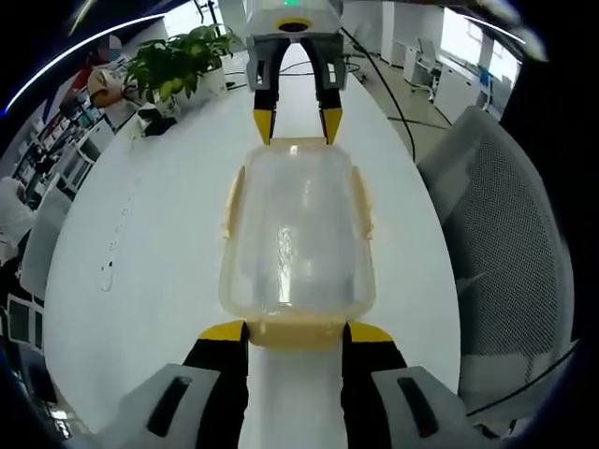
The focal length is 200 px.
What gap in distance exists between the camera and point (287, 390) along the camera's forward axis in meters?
0.164

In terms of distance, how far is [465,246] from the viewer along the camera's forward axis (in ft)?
0.794

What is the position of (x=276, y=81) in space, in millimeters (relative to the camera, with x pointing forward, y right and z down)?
(159, -20, -152)

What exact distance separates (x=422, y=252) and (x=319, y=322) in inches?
7.88

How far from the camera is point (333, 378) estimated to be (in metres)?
0.168

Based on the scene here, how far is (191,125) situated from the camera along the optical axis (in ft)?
1.461

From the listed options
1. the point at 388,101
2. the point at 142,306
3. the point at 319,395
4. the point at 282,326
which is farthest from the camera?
the point at 388,101

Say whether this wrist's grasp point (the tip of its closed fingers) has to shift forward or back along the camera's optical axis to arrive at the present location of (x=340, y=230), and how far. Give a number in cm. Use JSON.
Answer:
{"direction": "forward", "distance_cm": 4.6}

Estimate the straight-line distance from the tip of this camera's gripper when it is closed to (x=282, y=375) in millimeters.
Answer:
118

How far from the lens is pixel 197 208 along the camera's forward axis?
29.3 cm

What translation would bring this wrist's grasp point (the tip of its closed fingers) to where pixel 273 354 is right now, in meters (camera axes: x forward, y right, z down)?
(0.062, -0.022, 0.084)

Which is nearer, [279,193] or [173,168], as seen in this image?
[279,193]

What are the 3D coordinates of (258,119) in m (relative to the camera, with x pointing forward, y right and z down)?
(0.181, -0.039, -0.117)

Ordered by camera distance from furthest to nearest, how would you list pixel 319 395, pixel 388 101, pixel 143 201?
pixel 388 101
pixel 143 201
pixel 319 395

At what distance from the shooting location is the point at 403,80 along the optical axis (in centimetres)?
245.2

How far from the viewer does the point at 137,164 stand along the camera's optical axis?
15.87 inches

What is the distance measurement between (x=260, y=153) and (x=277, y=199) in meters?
0.056

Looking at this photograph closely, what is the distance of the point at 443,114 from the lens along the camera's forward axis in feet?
6.103

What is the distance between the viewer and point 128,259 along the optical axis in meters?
0.259

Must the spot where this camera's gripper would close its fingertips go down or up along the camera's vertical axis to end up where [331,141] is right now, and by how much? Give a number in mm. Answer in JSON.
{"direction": "up", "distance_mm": 148}

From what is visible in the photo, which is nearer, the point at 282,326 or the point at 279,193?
the point at 282,326

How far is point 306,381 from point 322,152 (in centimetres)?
24.2

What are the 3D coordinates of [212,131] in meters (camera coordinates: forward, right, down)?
(0.407, -0.202, -0.243)

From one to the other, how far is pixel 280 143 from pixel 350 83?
53.5 cm

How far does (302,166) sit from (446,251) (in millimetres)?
232

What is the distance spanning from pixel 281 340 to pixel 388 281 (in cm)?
16.2

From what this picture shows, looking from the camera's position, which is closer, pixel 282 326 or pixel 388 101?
pixel 282 326
